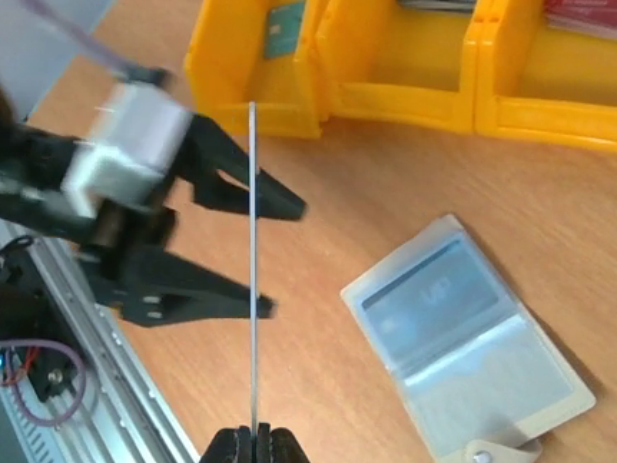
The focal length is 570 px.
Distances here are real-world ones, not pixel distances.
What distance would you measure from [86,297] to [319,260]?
0.268 m

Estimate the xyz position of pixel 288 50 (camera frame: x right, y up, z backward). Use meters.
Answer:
(-0.020, 0.169, -0.536)

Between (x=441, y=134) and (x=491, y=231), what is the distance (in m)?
0.088

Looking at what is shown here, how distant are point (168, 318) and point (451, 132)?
0.873ft

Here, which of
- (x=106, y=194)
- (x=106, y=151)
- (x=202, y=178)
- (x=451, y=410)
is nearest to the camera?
(x=106, y=151)

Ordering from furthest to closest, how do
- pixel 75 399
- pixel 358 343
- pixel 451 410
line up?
pixel 75 399, pixel 358 343, pixel 451 410

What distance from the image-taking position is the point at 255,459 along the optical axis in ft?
0.272

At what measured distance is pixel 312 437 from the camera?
16.81 inches

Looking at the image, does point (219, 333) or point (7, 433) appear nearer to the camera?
point (219, 333)

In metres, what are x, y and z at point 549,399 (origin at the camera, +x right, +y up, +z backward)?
(0.151, -0.106, -0.365)

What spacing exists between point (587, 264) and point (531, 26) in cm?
17.2

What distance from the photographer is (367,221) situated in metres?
0.458

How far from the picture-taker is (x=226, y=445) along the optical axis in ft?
0.265

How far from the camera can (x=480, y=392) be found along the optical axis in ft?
1.246

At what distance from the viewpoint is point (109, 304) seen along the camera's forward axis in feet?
0.977

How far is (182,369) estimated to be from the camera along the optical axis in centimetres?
49.6

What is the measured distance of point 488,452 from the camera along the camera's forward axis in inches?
13.59

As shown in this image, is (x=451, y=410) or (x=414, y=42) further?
(x=414, y=42)

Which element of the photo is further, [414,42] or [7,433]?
[7,433]

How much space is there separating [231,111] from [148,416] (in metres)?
0.286

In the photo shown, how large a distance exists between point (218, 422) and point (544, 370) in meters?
0.256

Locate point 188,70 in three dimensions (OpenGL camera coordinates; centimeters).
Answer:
(-10.4, 13.8, -48.4)

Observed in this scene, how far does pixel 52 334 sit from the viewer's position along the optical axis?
57.6cm
